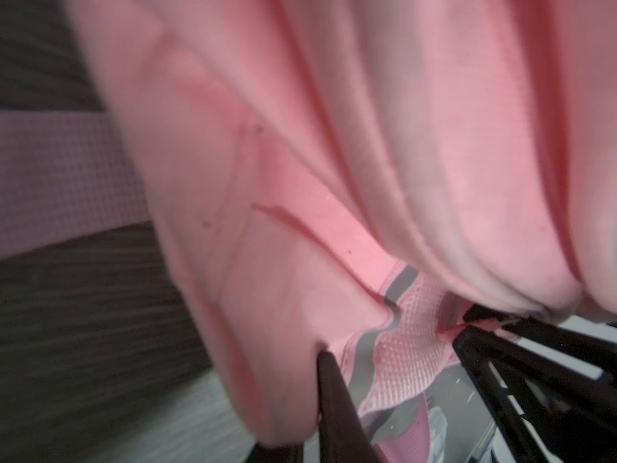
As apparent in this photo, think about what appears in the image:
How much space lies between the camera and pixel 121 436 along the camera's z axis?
7.6 centimetres

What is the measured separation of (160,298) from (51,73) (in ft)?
0.18

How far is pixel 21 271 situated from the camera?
0.06 meters

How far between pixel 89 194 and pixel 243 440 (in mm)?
104

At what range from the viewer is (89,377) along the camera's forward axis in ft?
0.22

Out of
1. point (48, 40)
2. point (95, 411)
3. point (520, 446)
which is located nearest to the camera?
point (48, 40)

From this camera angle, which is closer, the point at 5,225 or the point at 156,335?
the point at 5,225

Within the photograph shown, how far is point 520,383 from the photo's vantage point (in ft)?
0.41

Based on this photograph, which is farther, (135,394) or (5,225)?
(135,394)

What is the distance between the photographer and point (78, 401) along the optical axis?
2.66 inches

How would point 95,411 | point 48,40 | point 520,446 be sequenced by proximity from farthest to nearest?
1. point 520,446
2. point 95,411
3. point 48,40

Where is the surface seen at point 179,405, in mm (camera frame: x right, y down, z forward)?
(-43, 53, 87)

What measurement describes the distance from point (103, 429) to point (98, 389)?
1.2 cm

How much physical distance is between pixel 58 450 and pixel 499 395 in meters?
0.15

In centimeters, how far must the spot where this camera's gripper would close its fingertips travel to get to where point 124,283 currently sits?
6.5

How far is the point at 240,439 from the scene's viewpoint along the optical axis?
0.354 feet

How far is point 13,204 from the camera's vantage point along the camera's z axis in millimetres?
52

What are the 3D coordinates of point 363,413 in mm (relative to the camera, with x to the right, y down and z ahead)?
(27, 84, 131)

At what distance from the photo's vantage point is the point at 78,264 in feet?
0.20

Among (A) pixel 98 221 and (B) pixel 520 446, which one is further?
(B) pixel 520 446

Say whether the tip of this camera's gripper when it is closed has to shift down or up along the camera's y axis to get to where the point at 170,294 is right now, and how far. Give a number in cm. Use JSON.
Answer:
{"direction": "up", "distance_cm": 3.0}

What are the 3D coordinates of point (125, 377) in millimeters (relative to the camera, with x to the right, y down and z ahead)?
(-52, 38, 74)

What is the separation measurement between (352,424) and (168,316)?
0.06 m

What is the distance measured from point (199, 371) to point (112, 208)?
5.7 centimetres

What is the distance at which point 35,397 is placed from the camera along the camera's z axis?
62 millimetres

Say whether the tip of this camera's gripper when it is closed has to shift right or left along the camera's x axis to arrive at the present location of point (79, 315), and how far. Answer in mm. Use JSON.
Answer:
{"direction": "left", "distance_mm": 55}

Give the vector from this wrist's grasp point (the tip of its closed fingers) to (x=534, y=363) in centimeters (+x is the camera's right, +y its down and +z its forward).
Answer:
(9.3, 0.2, 1.1)
